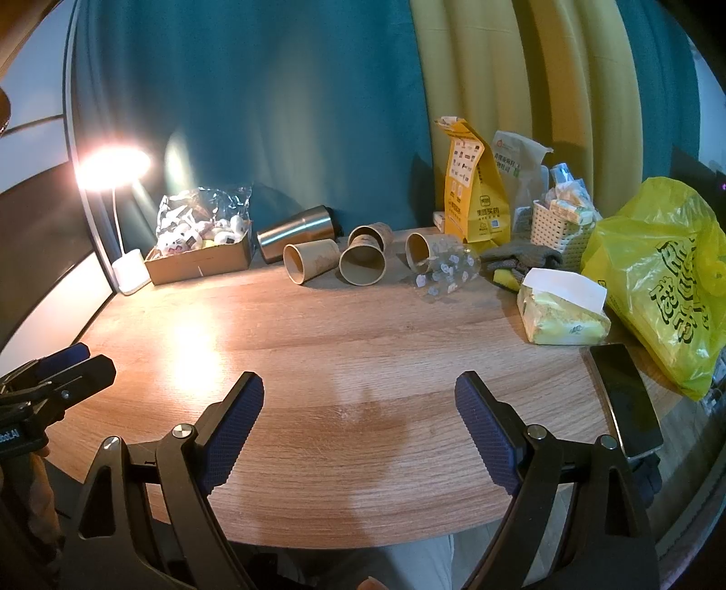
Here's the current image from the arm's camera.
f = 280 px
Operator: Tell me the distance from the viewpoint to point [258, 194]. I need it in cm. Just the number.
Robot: 59.6
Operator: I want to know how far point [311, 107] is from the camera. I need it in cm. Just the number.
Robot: 48.7
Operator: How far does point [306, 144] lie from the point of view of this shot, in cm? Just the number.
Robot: 53.6
